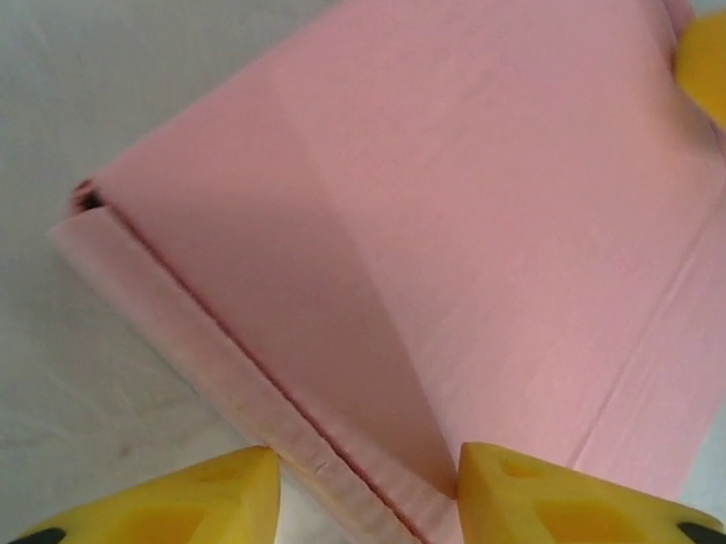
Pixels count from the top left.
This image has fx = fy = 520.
Operator: From where this photo was taken, how far away is the point at 416,362?
A) 9.5 centimeters
B) 20.9 centimeters
C) 4.3 centimeters
Robot: A
Operator: Is the point at 396,352 nearer the camera than the point at 621,503, or is it the reverse?
A) the point at 396,352
B) the point at 621,503
Robot: B
Operator: Estimate the distance from the camera to the point at 580,114.
A) 12.0 centimeters
B) 17.7 centimeters
Robot: A
Operator: Depth to the point at 584,296, please.
A) 6.6 centimeters
B) 36.7 centimeters
C) 11.7 centimeters
D) 20.7 centimeters
Robot: C
Operator: Please tell me the depth of the point at 393,100 as seen from the camera.
A) 9.7 centimeters
B) 18.1 centimeters
Robot: A
Operator: Please report the distance between the lens and the point at 288,413.
A) 23.3 centimeters
B) 14.1 centimeters
C) 8.5 centimeters
Robot: C
